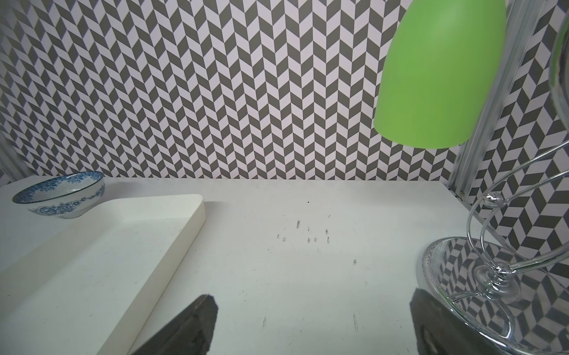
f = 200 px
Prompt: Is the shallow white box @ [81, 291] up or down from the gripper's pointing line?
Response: Down.

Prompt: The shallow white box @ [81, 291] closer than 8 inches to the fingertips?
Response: Nope.

